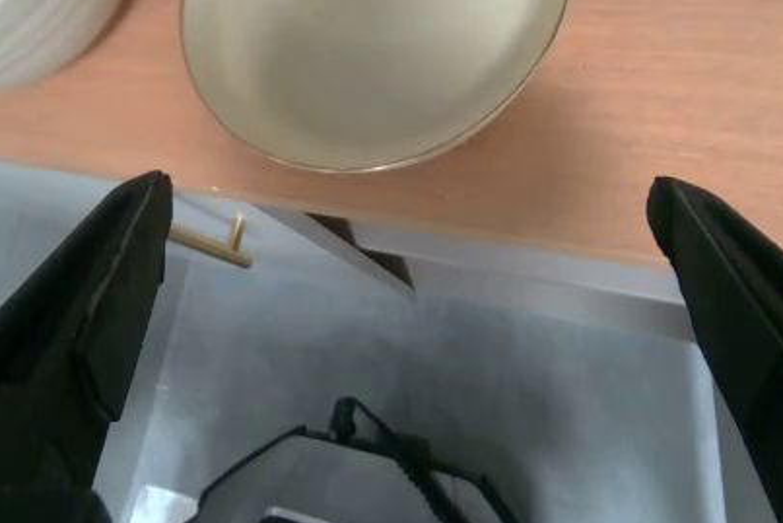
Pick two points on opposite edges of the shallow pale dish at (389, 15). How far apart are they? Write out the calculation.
True span ≈ 15.6 cm
Opposite edges: (183, 15), (560, 15)
Span in the image = 560 - 183 = 377 px
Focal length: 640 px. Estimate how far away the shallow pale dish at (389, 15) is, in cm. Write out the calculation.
Depth = focal length · true span / span in the image = 640 · 15.6 / 377 = 26.5 cm
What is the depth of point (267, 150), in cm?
24.7
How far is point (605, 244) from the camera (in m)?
0.222
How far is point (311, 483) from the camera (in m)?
0.748
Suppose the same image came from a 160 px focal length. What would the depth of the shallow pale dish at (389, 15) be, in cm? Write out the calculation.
Depth = focal length · true span / span in the image = 160 · 15.6 / 377 = 6.6 cm
